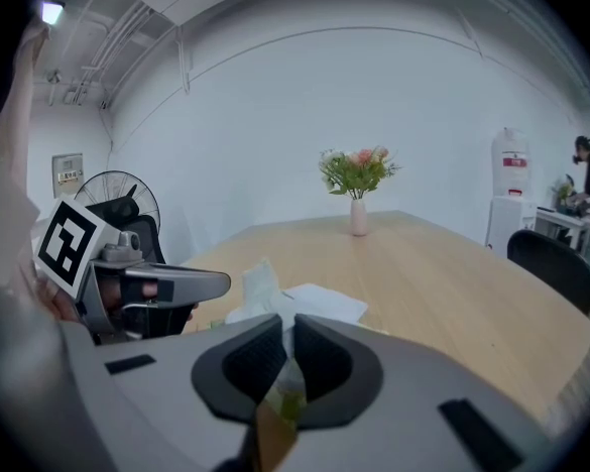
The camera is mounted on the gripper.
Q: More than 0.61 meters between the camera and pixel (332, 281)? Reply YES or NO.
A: NO.
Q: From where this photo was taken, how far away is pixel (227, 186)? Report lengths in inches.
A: That's 40.0 inches.
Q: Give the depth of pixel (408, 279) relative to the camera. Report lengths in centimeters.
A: 23.2 centimeters.
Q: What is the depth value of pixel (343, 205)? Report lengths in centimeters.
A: Roughly 89.4 centimeters.
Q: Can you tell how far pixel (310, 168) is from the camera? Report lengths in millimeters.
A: That's 875 millimeters.
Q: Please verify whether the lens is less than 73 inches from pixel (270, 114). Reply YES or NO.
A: YES.
